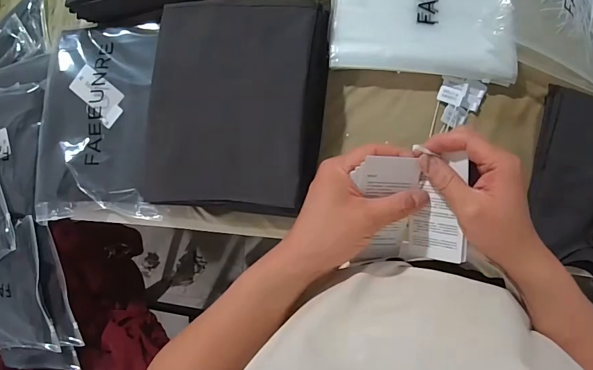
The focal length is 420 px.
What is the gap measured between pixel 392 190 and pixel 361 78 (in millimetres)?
357

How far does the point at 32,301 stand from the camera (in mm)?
699

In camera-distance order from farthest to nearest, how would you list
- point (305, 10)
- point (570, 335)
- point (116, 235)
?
1. point (116, 235)
2. point (305, 10)
3. point (570, 335)

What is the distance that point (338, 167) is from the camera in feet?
1.150

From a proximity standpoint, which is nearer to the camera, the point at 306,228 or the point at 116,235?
the point at 306,228

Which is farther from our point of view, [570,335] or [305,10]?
[305,10]

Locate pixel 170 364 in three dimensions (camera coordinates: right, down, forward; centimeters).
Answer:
(-12.9, 16.8, 36.7)

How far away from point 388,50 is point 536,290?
43.7 cm

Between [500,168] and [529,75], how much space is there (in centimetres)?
41.8

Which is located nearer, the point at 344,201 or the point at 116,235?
the point at 344,201

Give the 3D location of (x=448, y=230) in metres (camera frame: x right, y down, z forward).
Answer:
(0.136, 0.039, 0.355)

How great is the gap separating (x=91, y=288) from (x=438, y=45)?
2.699 ft

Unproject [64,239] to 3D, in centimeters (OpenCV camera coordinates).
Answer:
(-49.0, 8.6, 77.1)

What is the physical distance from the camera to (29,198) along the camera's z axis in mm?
695

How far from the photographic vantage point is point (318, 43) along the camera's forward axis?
0.626 meters

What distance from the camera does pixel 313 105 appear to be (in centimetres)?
63.1

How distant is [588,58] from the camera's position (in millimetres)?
564

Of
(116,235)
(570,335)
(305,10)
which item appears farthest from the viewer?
(116,235)

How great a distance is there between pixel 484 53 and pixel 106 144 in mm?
643

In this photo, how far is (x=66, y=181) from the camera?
27.00 inches

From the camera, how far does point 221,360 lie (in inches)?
13.85

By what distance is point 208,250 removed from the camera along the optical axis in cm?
154.0

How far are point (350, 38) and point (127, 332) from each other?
2.357 ft
